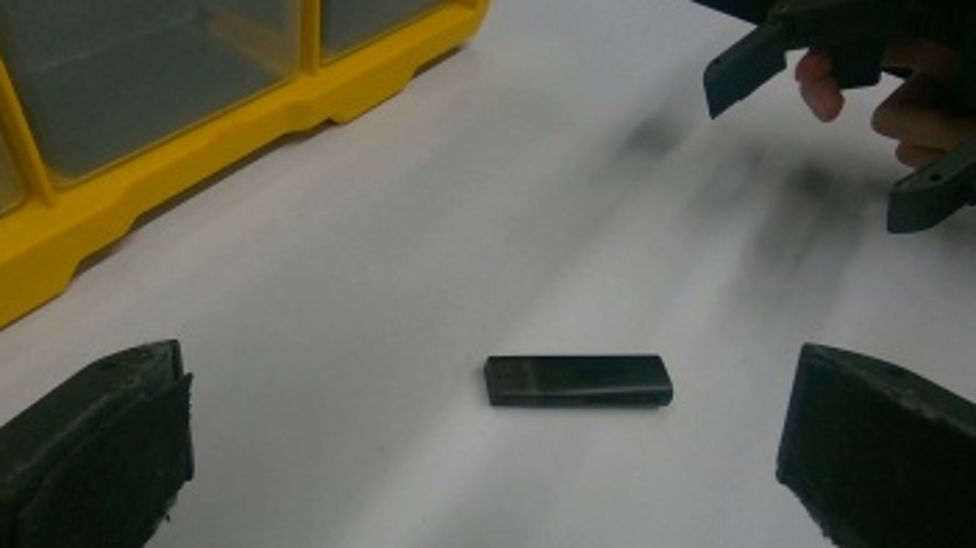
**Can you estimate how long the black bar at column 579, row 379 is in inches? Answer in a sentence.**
Judging from the image, the black bar at column 579, row 379 is about 2.4 inches long.

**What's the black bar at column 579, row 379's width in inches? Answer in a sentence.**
Edge to edge, the black bar at column 579, row 379 spans 0.7 inches.

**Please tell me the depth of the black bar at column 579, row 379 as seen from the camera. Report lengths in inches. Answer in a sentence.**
The distance between the lens and the black bar at column 579, row 379 is 7.7 inches.

